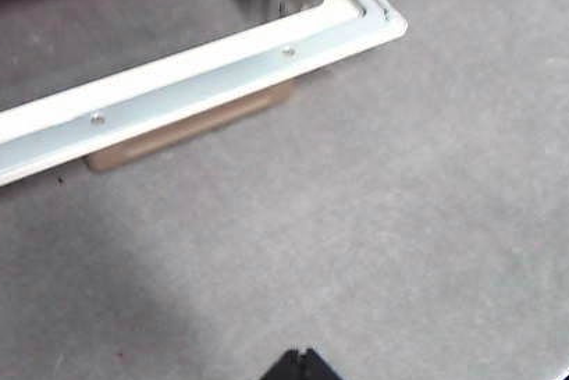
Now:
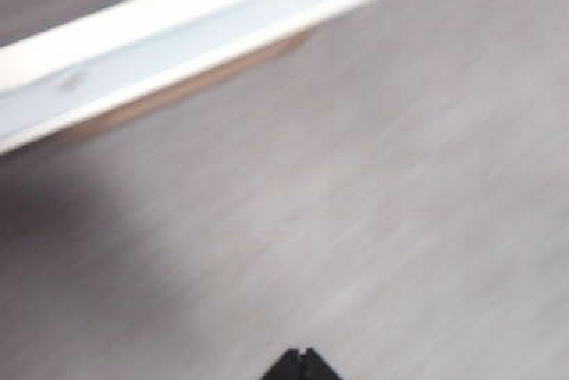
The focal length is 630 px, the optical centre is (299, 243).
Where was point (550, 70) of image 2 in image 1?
[510, 109]
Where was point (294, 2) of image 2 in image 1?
[276, 56]
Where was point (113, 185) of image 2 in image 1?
[133, 207]
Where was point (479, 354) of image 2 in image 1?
[452, 344]
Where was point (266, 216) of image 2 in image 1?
[260, 229]
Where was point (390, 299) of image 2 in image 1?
[369, 297]
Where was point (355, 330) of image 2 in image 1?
[338, 322]
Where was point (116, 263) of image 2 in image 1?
[133, 267]
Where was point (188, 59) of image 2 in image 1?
[190, 100]
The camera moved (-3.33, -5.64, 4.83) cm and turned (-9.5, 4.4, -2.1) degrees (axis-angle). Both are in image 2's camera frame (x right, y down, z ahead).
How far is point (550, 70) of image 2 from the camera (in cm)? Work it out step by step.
Same point in image 1: (510, 109)
Lens distortion: small
Corrected for the turn = (510, 109) rotated by (9.5, -4.4, 2.1) degrees = (473, 7)
Disparity in x = 473 − 550 = -77 px
Pixels from centre = 473 − 299 = 174 px
Depth = (focal length × move right − pixels from centre × move ahead) / disparity = (630 × (-3.33) − 174 × 4.83) / (-77) = (-2097.9 − 840.42) / (-77) = -2938.32 / (-77) = 38.2 cm
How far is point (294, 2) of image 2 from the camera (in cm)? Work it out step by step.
Same point in image 1: (276, 56)
Lens distortion: small
Corrected for the turn = (276, 56) rotated by (9.5, -4.4, 2.1) degrees = (233, -68)
Disparity in y = -68 − 2 = -70 px
Pixels from centre = -68 − 243 = -311 px
Depth = (focal length × move down − pixels from centre × move ahead) / disparity = (630 × (-5.64) − (-311) × 4.83) / (-70) = (-3553.2 − (-1502.13)) / (-70) = -2051.07 / (-70) = 29.3 cm
